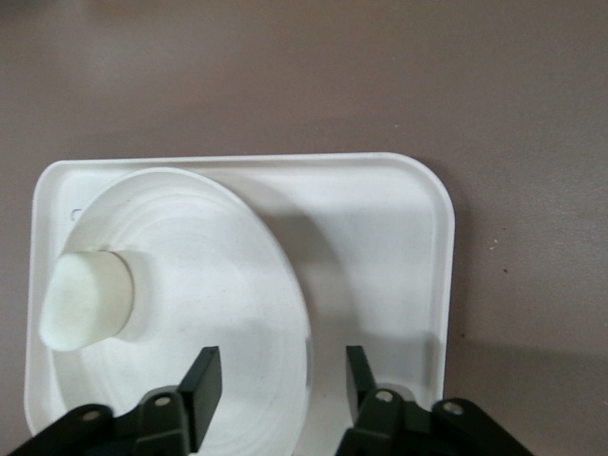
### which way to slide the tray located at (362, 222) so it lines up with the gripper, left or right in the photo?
left

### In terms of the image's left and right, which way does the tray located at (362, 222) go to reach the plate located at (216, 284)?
left

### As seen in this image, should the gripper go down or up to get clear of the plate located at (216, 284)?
down

